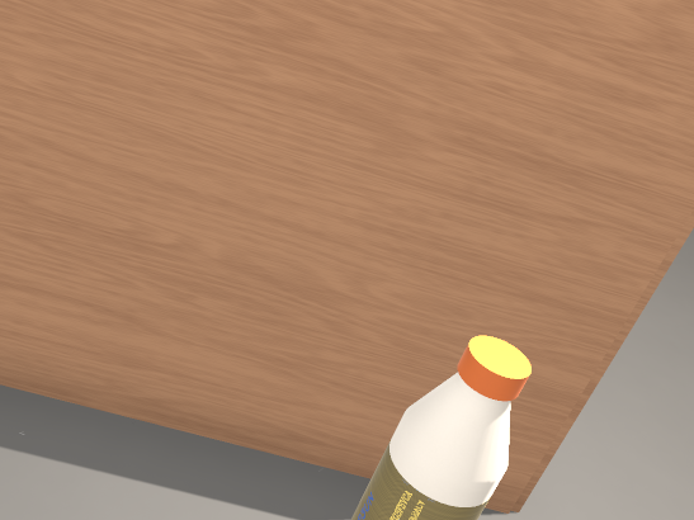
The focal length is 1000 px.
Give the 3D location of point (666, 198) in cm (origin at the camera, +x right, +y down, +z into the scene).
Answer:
(16.2, -3.2, 52.7)

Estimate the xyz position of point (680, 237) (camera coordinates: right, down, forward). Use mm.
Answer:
(175, -12, 544)

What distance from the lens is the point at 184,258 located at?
0.531 metres

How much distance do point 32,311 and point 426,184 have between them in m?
0.227

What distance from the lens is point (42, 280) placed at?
534mm

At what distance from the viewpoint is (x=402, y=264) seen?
540mm

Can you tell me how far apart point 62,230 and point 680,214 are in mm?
321

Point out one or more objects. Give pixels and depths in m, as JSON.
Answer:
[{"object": "bottle", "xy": [439, 464], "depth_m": 0.458}]

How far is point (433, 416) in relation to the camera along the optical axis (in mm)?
463

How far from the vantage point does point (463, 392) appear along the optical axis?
17.98 inches

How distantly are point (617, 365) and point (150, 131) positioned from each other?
0.501 meters

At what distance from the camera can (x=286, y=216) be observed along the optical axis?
521mm

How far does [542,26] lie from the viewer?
18.73 inches

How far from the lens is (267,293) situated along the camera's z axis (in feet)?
1.788
